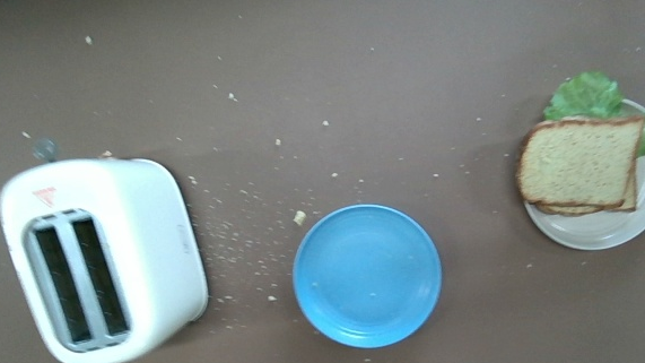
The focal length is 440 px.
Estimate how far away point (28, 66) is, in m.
0.579
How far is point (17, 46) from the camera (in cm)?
57.6
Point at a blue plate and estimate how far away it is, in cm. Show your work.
Pixel: (367, 269)
Endpoints: (294, 276), (441, 276)
Size in the image = 441 - 294 = 147 px
True size: about 19.9 cm
Depth = focal length * true size / size in the image = 440 * 19.9 / 147 = 59.6 cm
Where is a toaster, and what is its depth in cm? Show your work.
Pixel: (101, 238)
Endpoints: (76, 159), (135, 357)
Size in the image = sqrt((135 - 76)^2 + (357 - 159)^2) = 207 px
True size: about 21.5 cm
Depth = focal length * true size / size in the image = 440 * 21.5 / 207 = 45.7 cm
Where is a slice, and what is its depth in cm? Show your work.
Pixel: (577, 162)
Endpoints: (519, 162), (635, 162)
Size in the image = 635 - 519 = 116 px
True size: about 14.6 cm
Depth = focal length * true size / size in the image = 440 * 14.6 / 116 = 55.4 cm
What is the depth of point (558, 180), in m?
0.545
